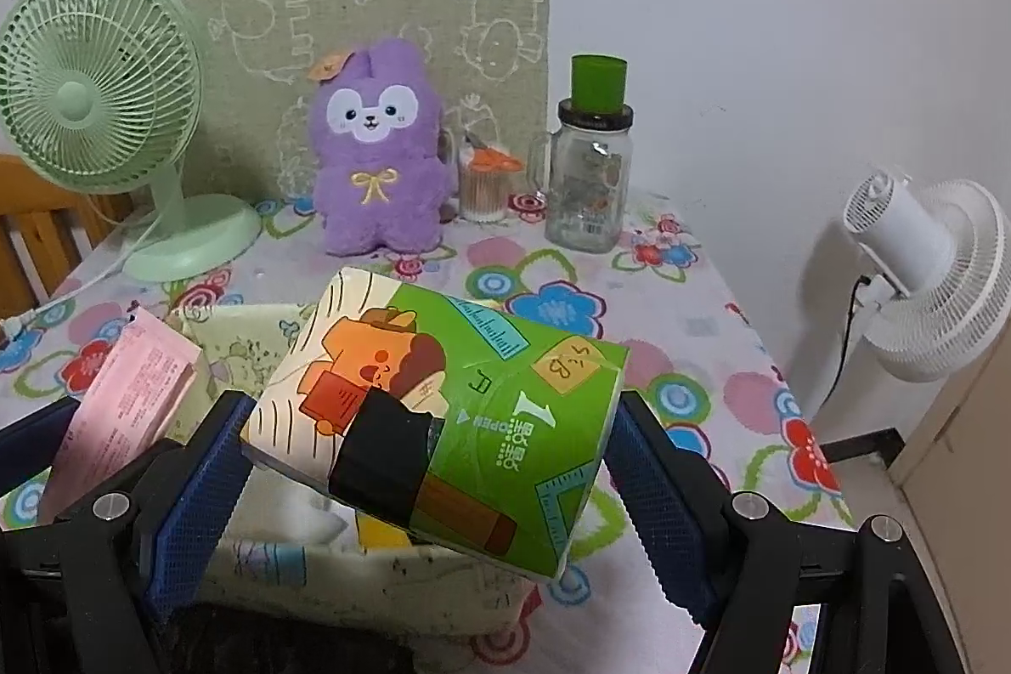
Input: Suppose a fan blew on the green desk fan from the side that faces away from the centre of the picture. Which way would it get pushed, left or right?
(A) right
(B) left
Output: A
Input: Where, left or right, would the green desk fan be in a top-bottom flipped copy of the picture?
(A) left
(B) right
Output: A
